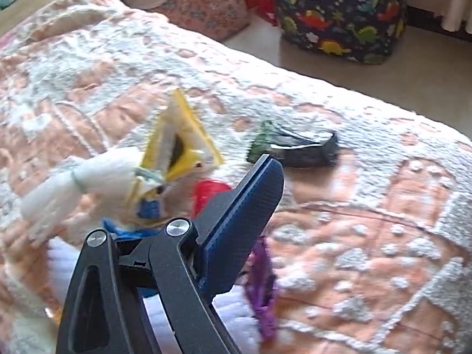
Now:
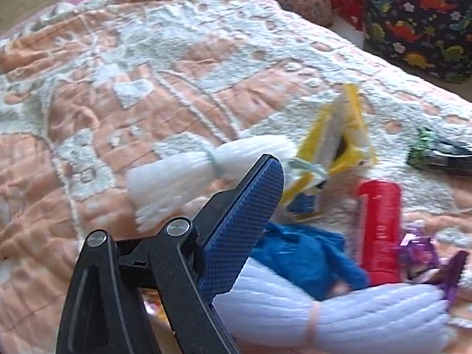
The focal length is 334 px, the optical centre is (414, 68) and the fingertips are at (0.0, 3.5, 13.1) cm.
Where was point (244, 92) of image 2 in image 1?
[115, 110]
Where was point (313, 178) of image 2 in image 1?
[144, 185]
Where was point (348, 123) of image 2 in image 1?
[182, 127]
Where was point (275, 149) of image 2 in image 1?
[123, 160]
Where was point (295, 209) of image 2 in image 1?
[144, 215]
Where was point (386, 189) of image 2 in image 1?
[213, 189]
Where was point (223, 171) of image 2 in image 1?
[86, 186]
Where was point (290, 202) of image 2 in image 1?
[137, 209]
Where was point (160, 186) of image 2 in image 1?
[40, 206]
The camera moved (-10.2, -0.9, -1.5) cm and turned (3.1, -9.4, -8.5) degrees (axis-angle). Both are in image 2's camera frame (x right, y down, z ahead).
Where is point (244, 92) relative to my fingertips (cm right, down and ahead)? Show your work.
Match in image 1: (115, 110)
Lens distortion: too large to triangulate
Depth ~ 29.9 cm
Right of the camera ~ -16.7 cm
Down from the camera ~ 2.3 cm
From the fingertips = (right, down, depth) - fingertips = (-16.7, 2.3, 29.9) - (0.0, 3.5, 13.1) = (-16.7, -1.2, 16.8) cm
Would the fingertips close on that exact spot? no
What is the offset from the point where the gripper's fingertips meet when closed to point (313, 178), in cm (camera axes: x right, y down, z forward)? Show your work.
Match in image 1: (144, 185)
Lens distortion: too large to triangulate
Depth ~ 21.2 cm
Right of the camera ~ -6.9 cm
Down from the camera ~ 7.5 cm
From the fingertips = (right, down, depth) - fingertips = (-6.9, 7.5, 21.2) - (0.0, 3.5, 13.1) = (-6.9, 4.0, 8.1) cm
Would the fingertips close on that exact spot? no
